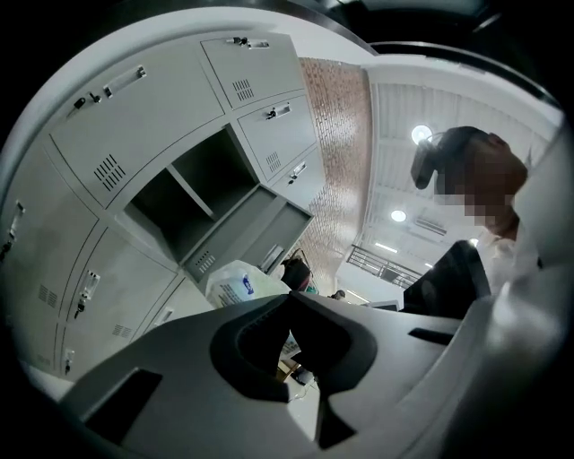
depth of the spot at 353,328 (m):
0.053
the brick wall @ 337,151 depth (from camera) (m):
1.734
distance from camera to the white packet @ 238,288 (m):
0.153
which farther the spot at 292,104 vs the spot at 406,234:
spot at 406,234
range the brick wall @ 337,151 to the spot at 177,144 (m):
1.984
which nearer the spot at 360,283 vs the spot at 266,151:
spot at 266,151
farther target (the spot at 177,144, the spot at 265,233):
spot at 265,233
